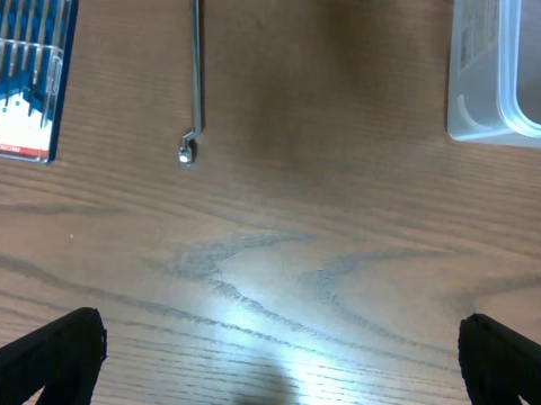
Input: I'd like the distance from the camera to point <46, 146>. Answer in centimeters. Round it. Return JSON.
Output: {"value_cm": 28}
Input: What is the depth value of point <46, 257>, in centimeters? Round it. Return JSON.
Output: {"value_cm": 29}
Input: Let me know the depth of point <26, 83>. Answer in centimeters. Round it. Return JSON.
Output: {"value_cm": 28}
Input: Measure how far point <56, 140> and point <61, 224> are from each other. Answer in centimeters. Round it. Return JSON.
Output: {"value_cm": 7}
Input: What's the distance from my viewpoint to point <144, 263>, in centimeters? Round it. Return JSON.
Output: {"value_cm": 28}
